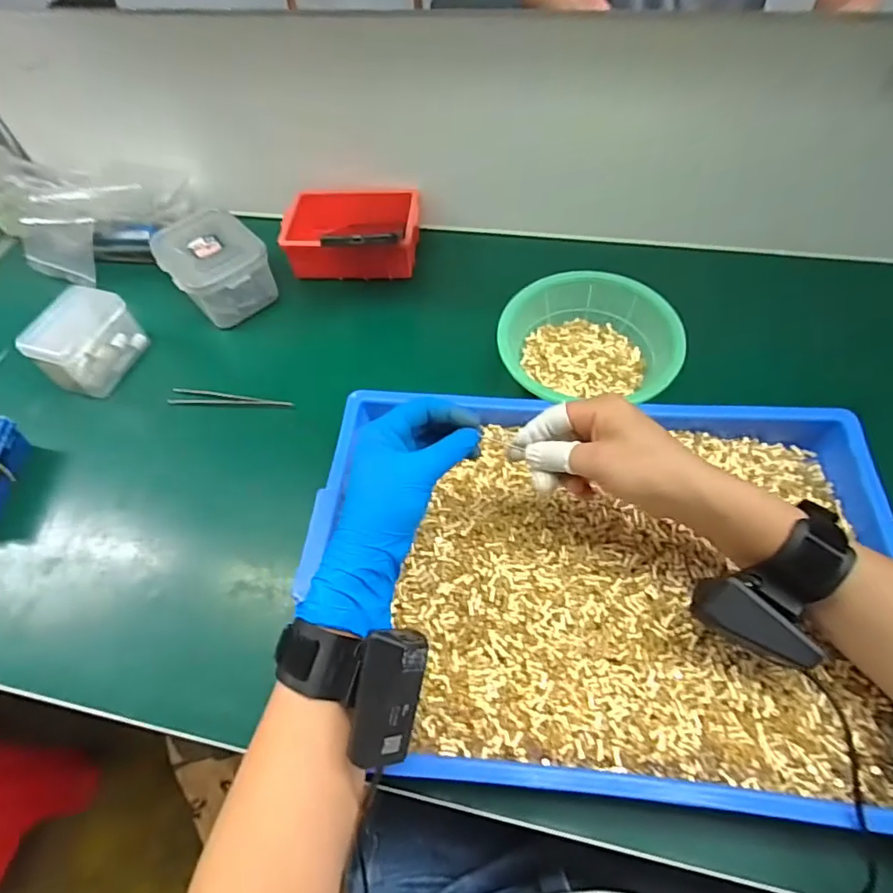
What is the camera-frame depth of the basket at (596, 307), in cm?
50.7
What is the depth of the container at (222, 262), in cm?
59.9
